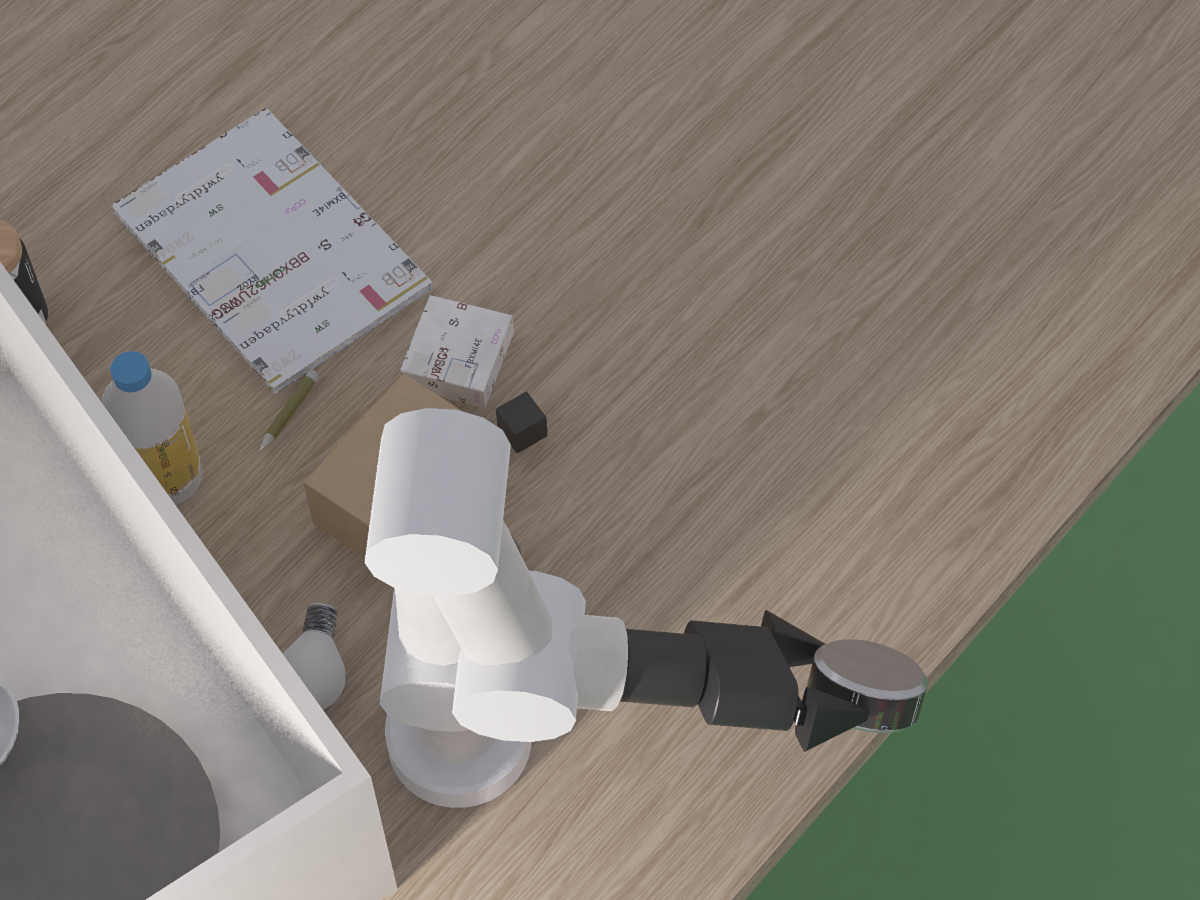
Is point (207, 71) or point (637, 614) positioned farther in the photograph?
point (207, 71)

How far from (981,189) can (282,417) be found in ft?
2.141

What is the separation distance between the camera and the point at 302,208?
2239mm

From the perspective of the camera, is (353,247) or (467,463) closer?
(467,463)

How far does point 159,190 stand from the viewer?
2251 millimetres

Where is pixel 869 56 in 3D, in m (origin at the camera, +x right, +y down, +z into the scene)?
(0.248, -0.363, 2.329)

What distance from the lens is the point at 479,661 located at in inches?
68.45

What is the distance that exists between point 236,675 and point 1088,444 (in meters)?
0.732

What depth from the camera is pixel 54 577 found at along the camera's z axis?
6.776 ft

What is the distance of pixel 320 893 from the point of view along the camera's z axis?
6.038ft

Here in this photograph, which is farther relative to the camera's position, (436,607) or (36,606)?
(36,606)

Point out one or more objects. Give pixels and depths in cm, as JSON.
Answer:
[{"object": "pen", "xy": [290, 407], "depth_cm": 213.6}, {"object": "bottle", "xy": [154, 423], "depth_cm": 199.7}]

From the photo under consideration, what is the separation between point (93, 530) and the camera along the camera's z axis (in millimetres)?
2087

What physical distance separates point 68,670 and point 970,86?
0.962m

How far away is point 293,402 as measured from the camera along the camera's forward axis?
2.138m

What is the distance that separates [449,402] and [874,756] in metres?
1.006

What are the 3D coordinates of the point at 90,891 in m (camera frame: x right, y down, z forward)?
(-0.388, 0.336, 1.925)

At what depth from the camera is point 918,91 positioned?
2308 millimetres
